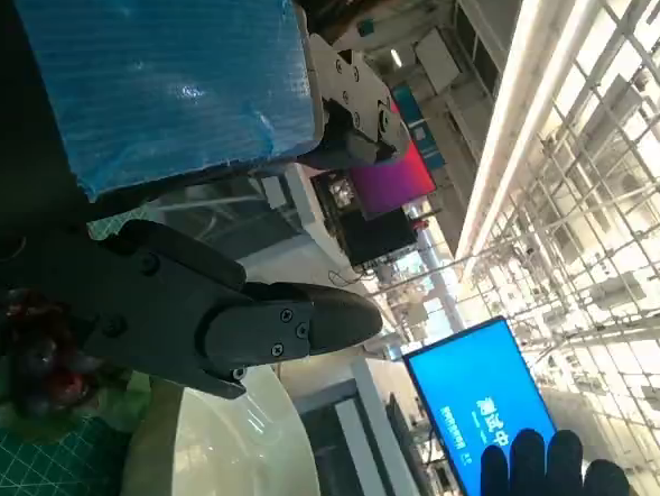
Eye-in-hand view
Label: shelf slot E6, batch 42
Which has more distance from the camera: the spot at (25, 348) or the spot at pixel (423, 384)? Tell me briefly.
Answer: The spot at pixel (423, 384) is farther.
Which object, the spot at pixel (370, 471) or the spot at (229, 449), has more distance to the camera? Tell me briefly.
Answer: The spot at pixel (370, 471) is further away.
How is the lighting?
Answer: The ceiling side is very bright and washed out, while the area near the gripper is dark.
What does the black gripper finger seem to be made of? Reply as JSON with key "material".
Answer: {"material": "metal or hard plastic"}
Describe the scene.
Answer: A tilted view shows black robotic gripper parts in the foreground, with a blue-covered pad above and a pale bowl below. Behind them is a large indoor space with lit screens, equipment and a bright ceiling with a grid of beams. A green cutting mat with grid lines shows at the lower left.
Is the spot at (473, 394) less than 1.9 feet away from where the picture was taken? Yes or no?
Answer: no
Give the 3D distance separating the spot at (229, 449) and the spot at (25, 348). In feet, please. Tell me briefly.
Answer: Close to 0.8 feet.
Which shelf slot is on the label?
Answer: Slot E6
